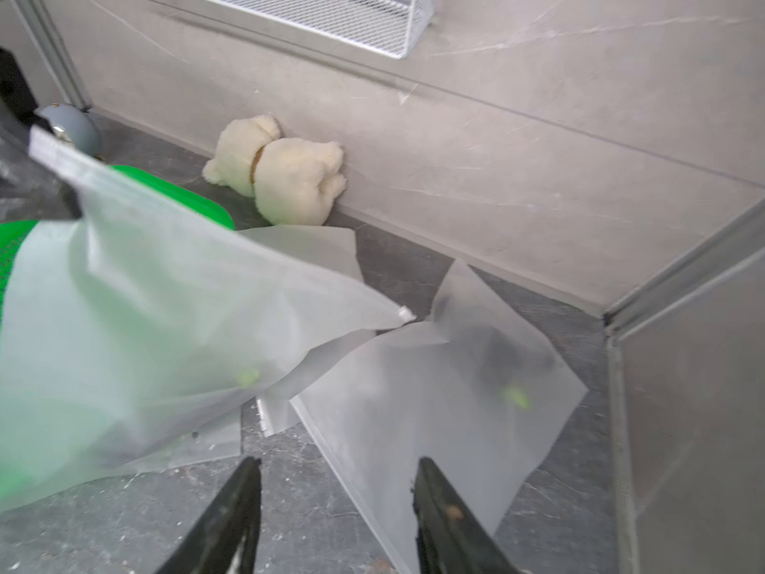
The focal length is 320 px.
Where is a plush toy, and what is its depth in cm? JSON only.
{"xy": [283, 172], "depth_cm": 48.8}
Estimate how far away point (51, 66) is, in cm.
67.9
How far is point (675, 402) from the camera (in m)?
0.427
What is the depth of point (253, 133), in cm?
54.1
